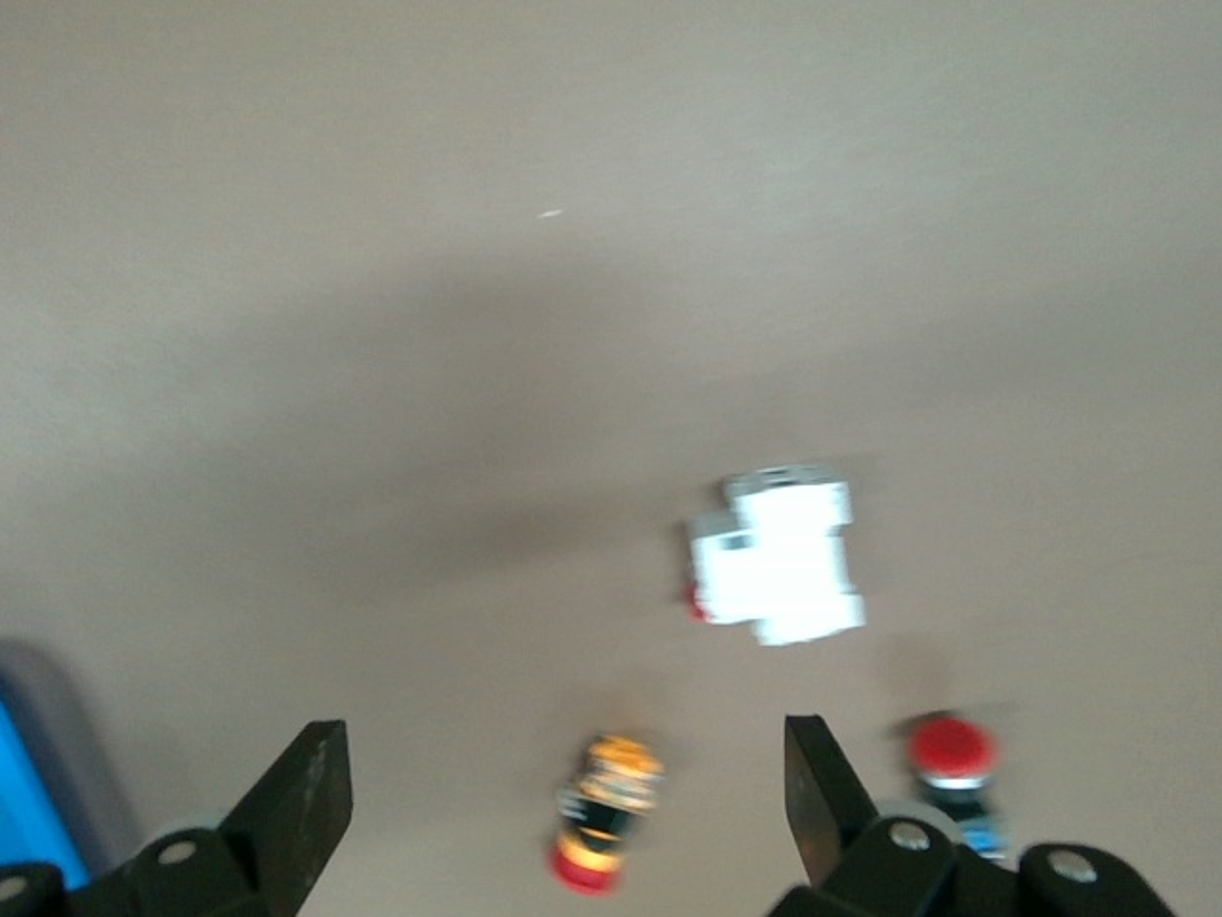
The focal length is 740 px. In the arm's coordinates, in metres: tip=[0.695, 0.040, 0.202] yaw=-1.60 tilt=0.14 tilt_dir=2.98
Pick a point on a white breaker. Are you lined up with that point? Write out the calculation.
White breaker: at (774, 558)
Where the gripper would land: (596, 478)
Error right in the picture ≈ 0.082 m
Error up in the picture ≈ -0.031 m
Picture right, in the arm's axes = (cos(yaw), sin(yaw)) = (cos(-1.60), sin(-1.60)) = (-0.029, -1.000)
Picture up, in the arm's axes = (-sin(yaw), cos(yaw)) = (1.000, -0.029)
Move = error right · picture right + error up · picture up = 0.082 · (-0.029, -1.000) + (-0.031) · (1.000, -0.029) = (-0.033, -0.081) m
New position = tip + move = (0.695, 0.040) + (-0.033, -0.081) = (0.662, -0.041) m
Length of the move = √((-0.033)² + (-0.081)²) = 0.087 m
Lined up (within 0.02 m)? 0.087 ≥ 0.02, so no
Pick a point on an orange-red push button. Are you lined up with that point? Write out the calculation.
Orange-red push button: at (602, 812)
Where the gripper would land: (596, 478)
Error right in the picture ≈ 0.001 m
Error up in the picture ≈ -0.173 m
Picture right, in the arm's axes = (cos(yaw), sin(yaw)) = (cos(-1.60), sin(-1.60)) = (-0.029, -1.000)
Picture up, in the arm's axes = (-sin(yaw), cos(yaw)) = (1.000, -0.029)
Move = error right · picture right + error up · picture up = 0.001 · (-0.029, -1.000) + (-0.173) · (1.000, -0.029) = (-0.173, 0.004) m
New position = tip + move = (0.695, 0.040) + (-0.173, 0.004) = (0.522, 0.044) m
Length of the move = √((-0.173)² + 0.004²) = 0.173 m
Lined up (within 0.02 m)? 0.173 ≥ 0.02, so no
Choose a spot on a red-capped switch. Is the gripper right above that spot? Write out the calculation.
Red-capped switch: at (949, 751)
Where the gripper would land: (596, 478)
Error right in the picture ≈ 0.179 m
Error up in the picture ≈ -0.141 m
Picture right, in the arm's axes = (cos(yaw), sin(yaw)) = (cos(-1.60), sin(-1.60)) = (-0.029, -1.000)
Picture up, in the arm's axes = (-sin(yaw), cos(yaw)) = (1.000, -0.029)
Move = error right · picture right + error up · picture up = 0.179 · (-0.029, -1.000) + (-0.141) · (1.000, -0.029) = (-0.146, -0.175) m
New position = tip + move = (0.695, 0.040) + (-0.146, -0.175) = (0.549, -0.135) m
Length of the move = √((-0.146)² + (-0.175)²) = 0.228 m
Lined up (within 0.02 m)? 0.228 ≥ 0.02, so no
